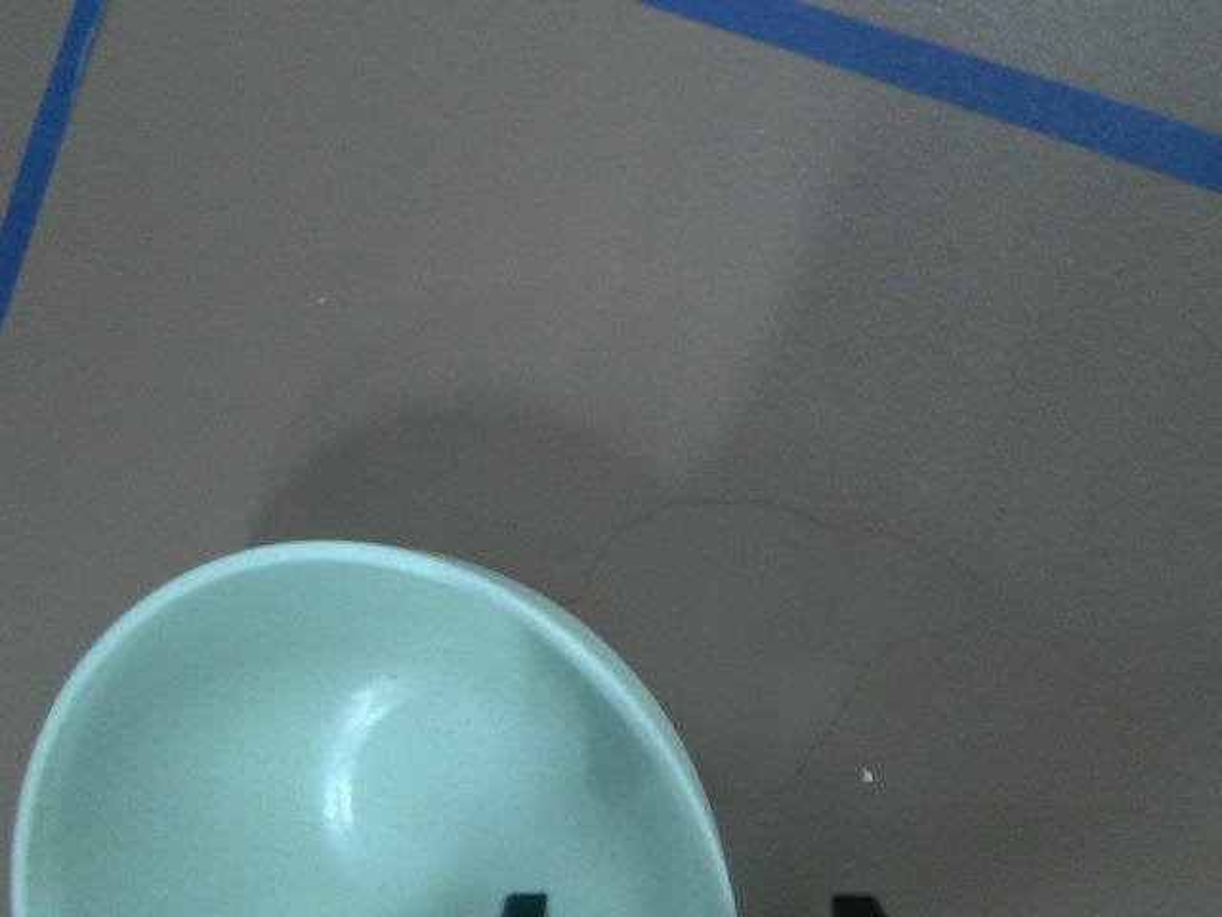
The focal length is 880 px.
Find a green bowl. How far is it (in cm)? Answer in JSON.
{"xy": [325, 726], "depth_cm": 19.7}
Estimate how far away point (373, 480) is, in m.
0.206
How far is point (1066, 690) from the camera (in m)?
0.175
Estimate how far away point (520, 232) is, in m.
0.196
